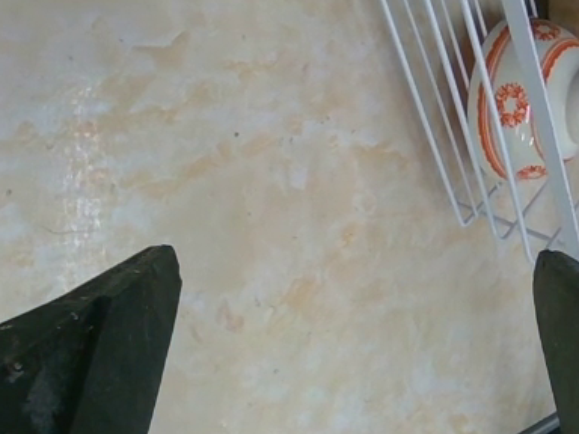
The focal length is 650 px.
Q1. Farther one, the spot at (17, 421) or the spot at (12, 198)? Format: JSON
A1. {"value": "spot at (12, 198)"}

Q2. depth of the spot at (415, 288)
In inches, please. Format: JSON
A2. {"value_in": 17.4}

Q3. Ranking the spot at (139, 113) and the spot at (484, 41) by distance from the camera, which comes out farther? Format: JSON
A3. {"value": "spot at (484, 41)"}

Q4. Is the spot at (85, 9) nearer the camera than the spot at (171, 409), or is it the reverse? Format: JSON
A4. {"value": "spot at (85, 9)"}

